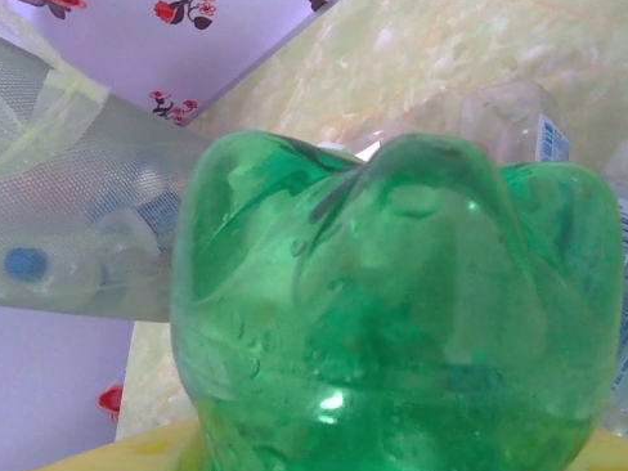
In this image, the depth of the bin at (46, 218) is roughly 41.8cm.
From the viewpoint of this photo, the surface at (579, 61) is 28.0cm away.
Between the surface at (93, 188) and the surface at (268, 193), the one closer to the camera is the surface at (268, 193).
Looking through the camera, the surface at (299, 331) is about 6.4cm away.
The depth of the surface at (116, 461) is 7.5cm.
